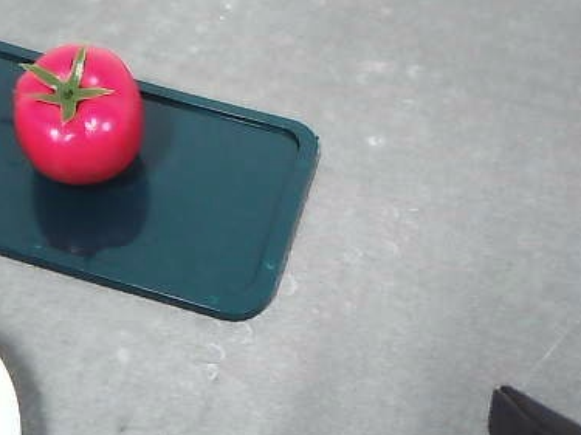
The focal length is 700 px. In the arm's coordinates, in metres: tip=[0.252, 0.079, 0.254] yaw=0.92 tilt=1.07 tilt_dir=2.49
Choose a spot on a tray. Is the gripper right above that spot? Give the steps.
Tray: at (189, 215)
Spot straight below the gripper: below the image
Error right in the image ≈ -0.026 m
Error up in the image ≈ 0.238 m
Image right, in the arm's axes = (cos(yaw), sin(yaw)) = (cos(0.92), sin(0.92)) = (0.606, 0.796)
Image up, in the arm's axes = (-sin(yaw), cos(yaw)) = (-0.796, 0.606)
Move = error right * image right + error up * image up = -0.026 * (0.606, 0.796) + 0.238 * (-0.796, 0.606) = (-0.205, 0.124) m
Target = tip + move = (0.252, 0.079) + (-0.205, 0.124) = (0.047, 0.203) m
Length of the move = sqrt((-0.205)^2 + 0.124^2) = 0.240 m
Lined up (within 0.02 m)? 0.240 >= 0.02, so no
